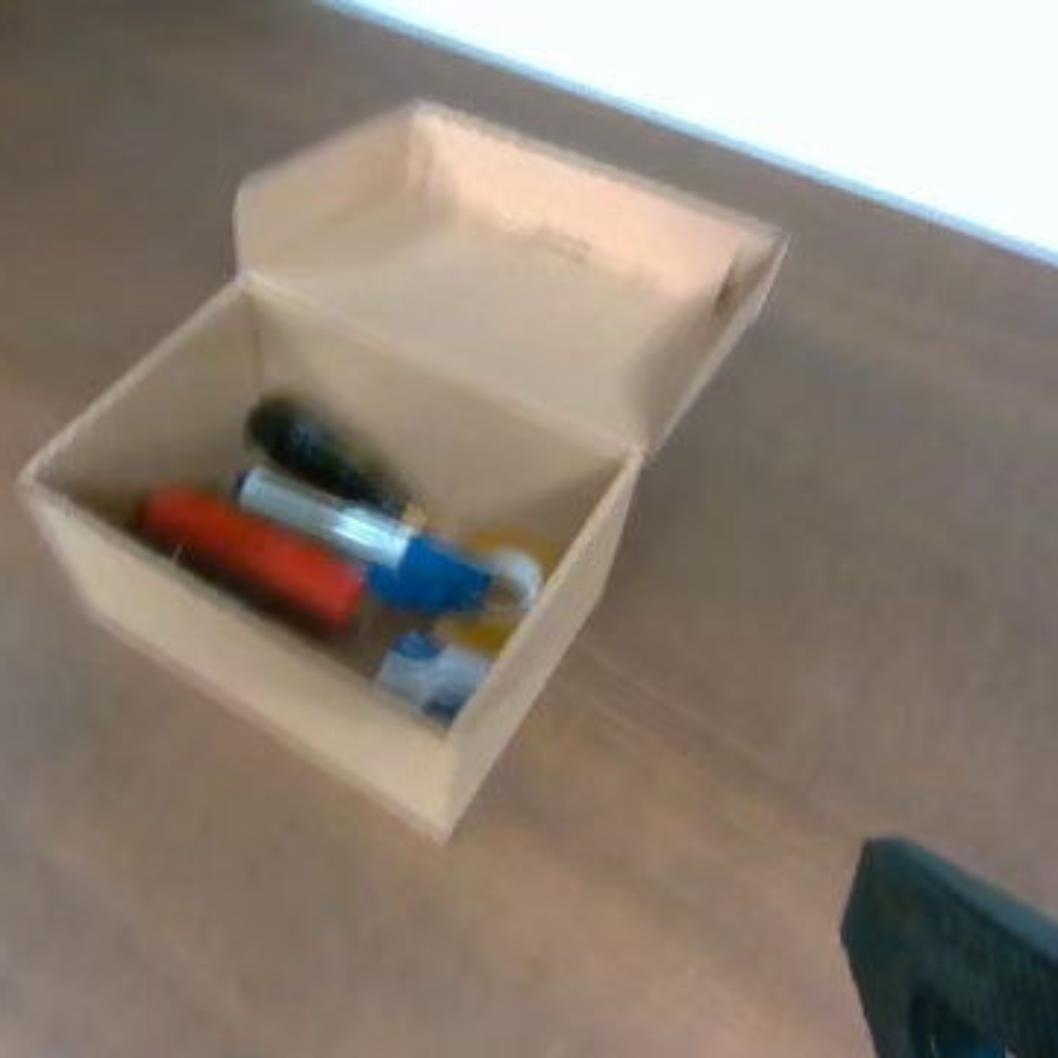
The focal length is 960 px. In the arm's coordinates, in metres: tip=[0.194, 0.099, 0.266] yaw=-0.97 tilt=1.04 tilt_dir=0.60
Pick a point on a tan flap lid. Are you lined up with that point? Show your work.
Tan flap lid: at (527, 265)
Going straight down, the gripper lands: below the picture
Offset right in the picture ≈ 0.057 m
Offset up in the picture ≈ 0.329 m
Picture right, in the arm's axes = (cos(yaw), sin(yaw)) = (cos(-0.97), sin(-0.97)) = (0.565, -0.825)
Picture up, in the arm's axes = (-sin(yaw), cos(yaw)) = (0.825, 0.565)
Move = offset right * picture right + offset up * picture up = 0.057 * (0.565, -0.825) + 0.329 * (0.825, 0.565) = (0.304, 0.139) m
New position = tip + move = (0.194, 0.099) + (0.304, 0.139) = (0.498, 0.238) m
Length of the move = sqrt(0.304^2 + 0.139^2) = 0.334 m
Lined up (within 0.02 m)? 0.334 >= 0.02, so no
